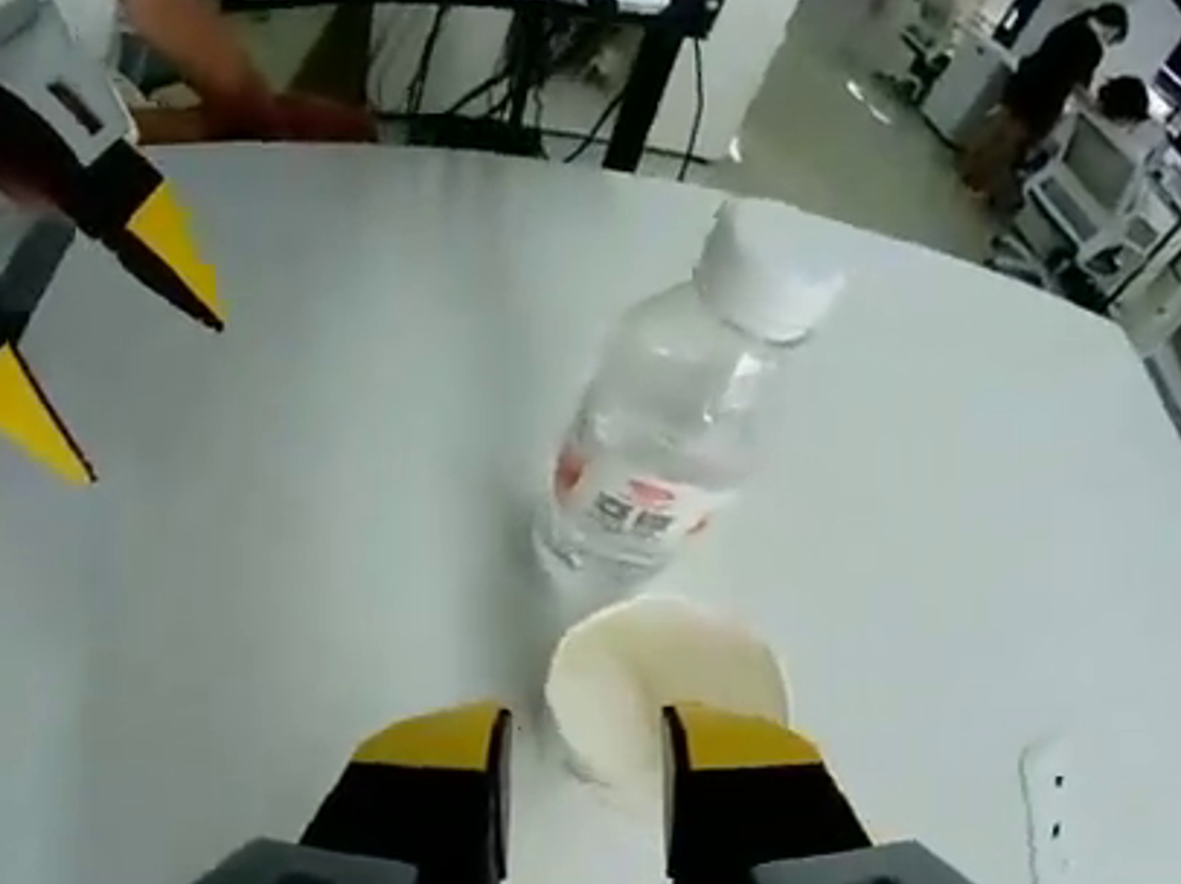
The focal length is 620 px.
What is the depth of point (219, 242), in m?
0.31
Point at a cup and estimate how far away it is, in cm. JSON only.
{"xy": [647, 652], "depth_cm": 16.9}
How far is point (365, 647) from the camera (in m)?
0.22
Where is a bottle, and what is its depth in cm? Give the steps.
Position in the image: (661, 443)
Edge pixels: (605, 350), (759, 425)
Size in the image = √((759 − 605)² + (425 − 350)²) = 171 px
True size ≈ 4.5 cm
Depth = focal length × true size / size in the image = 620 × 4.5 / 171 = 16.3 cm
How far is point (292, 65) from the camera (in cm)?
186.3
